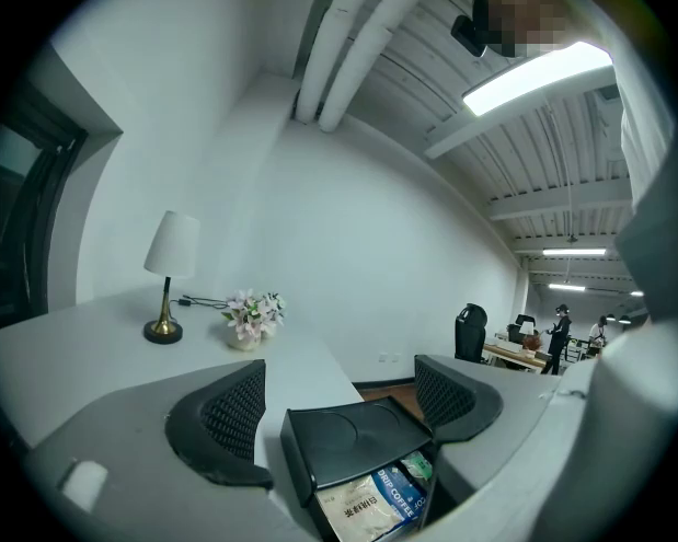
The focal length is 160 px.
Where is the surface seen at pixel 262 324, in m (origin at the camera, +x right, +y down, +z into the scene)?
(-0.237, 0.166, 0.469)

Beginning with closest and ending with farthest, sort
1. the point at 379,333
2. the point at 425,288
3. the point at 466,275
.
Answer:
the point at 379,333 < the point at 425,288 < the point at 466,275

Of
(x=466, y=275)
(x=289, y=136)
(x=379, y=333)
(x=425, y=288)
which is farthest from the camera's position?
(x=466, y=275)

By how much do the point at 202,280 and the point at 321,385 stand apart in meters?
0.881

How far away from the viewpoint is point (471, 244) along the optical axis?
1.931 metres

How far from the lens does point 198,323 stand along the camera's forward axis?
1.674ft

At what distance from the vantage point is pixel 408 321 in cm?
159.3

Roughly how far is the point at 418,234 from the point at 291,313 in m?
1.414

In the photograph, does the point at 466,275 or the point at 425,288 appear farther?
the point at 466,275

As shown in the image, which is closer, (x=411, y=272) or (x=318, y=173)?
(x=318, y=173)

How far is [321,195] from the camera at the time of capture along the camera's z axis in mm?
1234

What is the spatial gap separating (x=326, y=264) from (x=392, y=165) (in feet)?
3.859

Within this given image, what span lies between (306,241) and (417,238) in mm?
1111

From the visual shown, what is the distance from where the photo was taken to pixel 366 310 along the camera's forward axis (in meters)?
1.417

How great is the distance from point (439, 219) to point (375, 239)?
93.0cm

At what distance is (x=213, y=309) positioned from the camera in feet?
2.285

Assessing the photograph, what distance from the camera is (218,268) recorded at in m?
0.833

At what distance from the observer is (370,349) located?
1.466 metres

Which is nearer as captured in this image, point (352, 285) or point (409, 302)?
point (352, 285)

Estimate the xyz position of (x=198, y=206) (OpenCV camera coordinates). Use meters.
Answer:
(-0.825, -0.384, 0.762)

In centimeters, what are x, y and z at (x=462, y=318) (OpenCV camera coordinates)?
(102.1, 38.7, 115.2)

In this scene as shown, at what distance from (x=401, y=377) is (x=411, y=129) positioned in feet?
9.170

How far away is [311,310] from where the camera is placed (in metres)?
1.259
